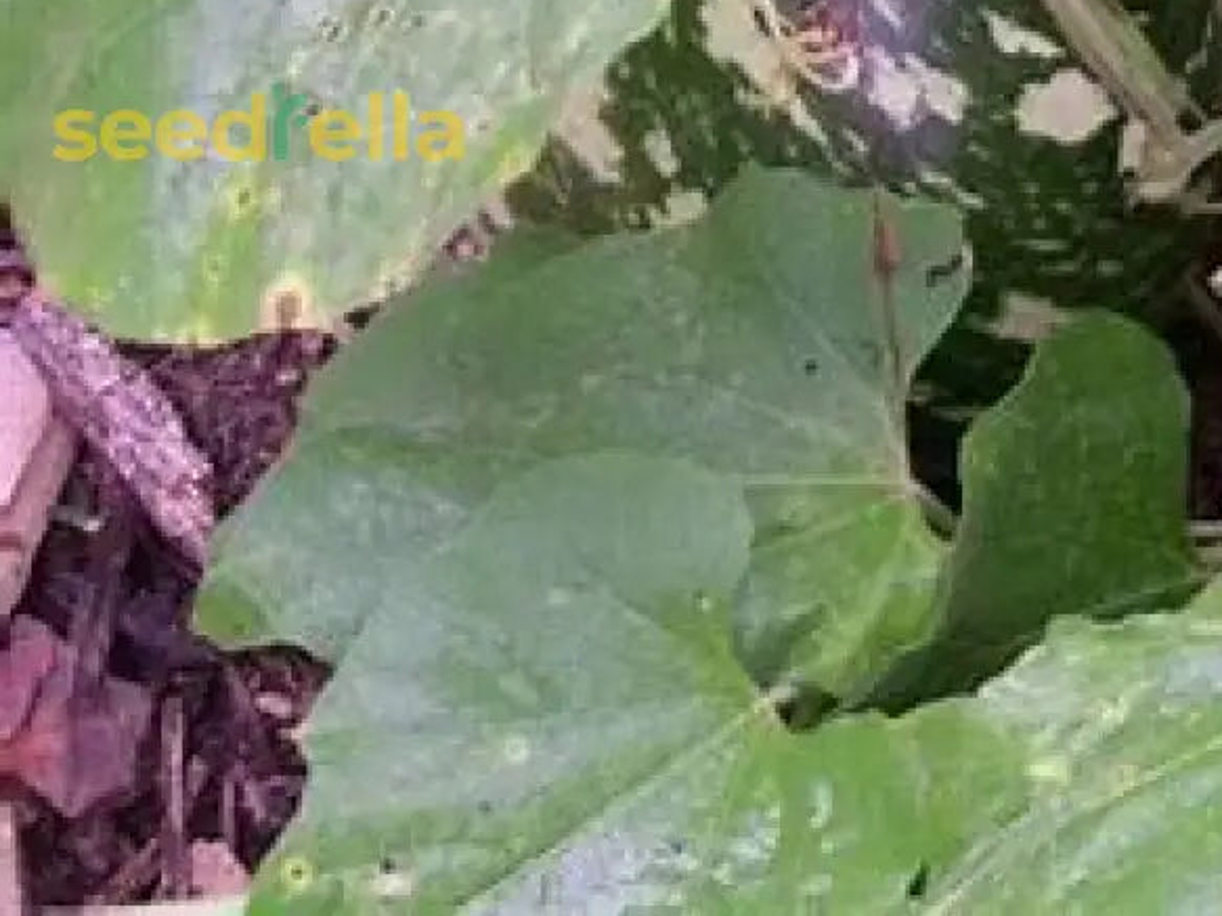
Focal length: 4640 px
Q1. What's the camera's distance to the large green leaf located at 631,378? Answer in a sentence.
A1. The large green leaf located at 631,378 has a depth from the camera of 44.0 inches.

